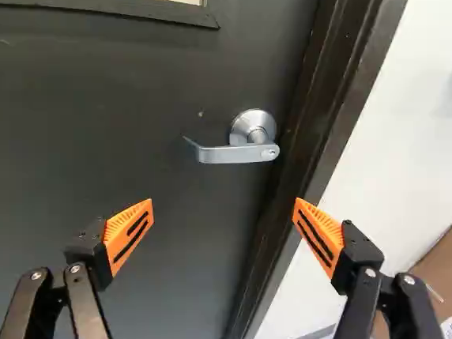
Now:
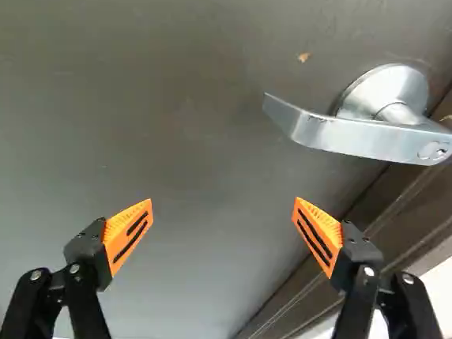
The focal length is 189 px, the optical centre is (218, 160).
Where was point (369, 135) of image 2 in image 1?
[231, 152]
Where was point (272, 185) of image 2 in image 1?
[207, 187]
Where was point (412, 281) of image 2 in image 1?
on the gripper
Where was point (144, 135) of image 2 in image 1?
[113, 171]
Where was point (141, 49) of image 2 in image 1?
[105, 123]
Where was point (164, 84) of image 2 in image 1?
[122, 140]
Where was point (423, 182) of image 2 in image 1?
[288, 168]
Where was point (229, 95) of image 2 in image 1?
[164, 139]
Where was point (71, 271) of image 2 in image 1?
on the gripper
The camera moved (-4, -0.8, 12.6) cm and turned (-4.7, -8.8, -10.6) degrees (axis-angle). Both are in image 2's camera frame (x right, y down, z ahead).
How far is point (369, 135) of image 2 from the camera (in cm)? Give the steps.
Match in image 1: (231, 152)
Lens distortion: small
Corrected for the turn = (231, 152) rotated by (4.7, 8.8, 10.6) degrees = (264, 141)
Shift in x = 264 - 369 = -105 px
Pixels from centre = 264 - 218 = 46 px
Depth = (focal length * move right - pixels from centre * move ahead) / shift = (189 * (-4) - 46 * 12.6) / (-105) = (-756 - 579.6) / (-105) = -1335.6 / (-105) = 12.7 cm
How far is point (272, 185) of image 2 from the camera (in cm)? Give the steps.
Match in image 1: (207, 187)
Lens distortion: small
Corrected for the turn = (207, 187) rotated by (4.7, 8.8, 10.6) degrees = (233, 172)
Shift in x = 233 - 272 = -39 px
Pixels from centre = 233 - 218 = 15 px
Depth = (focal length * move right - pixels from centre * move ahead) / shift = (189 * (-4) - 15 * 12.6) / (-39) = (-756 - 189) / (-39) = -945 / (-39) = 24.2 cm
